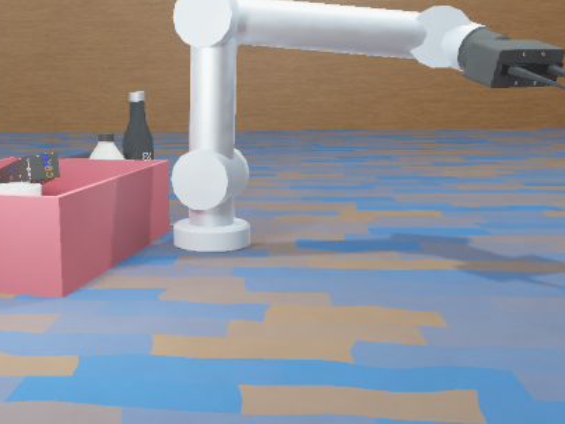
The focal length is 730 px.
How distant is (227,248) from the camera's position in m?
1.075

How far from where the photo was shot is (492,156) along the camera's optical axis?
2.428 meters

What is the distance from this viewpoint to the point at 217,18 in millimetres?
1014

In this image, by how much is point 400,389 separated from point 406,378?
25 millimetres

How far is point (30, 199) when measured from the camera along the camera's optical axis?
824mm

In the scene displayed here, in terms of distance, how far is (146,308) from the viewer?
81.0 centimetres

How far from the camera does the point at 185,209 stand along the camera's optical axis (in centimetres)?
143.8

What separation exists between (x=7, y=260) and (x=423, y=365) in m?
0.484

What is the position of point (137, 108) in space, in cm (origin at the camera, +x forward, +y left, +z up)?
(137.5, 27.6, 19.8)

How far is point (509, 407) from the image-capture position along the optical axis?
1.961ft

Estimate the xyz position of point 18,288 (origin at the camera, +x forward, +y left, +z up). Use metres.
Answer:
(0.847, 0.314, -0.093)

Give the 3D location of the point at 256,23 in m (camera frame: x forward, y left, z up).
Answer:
(1.046, 0.037, 0.270)

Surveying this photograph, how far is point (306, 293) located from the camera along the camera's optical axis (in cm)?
88.5

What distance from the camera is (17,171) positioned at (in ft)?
3.472
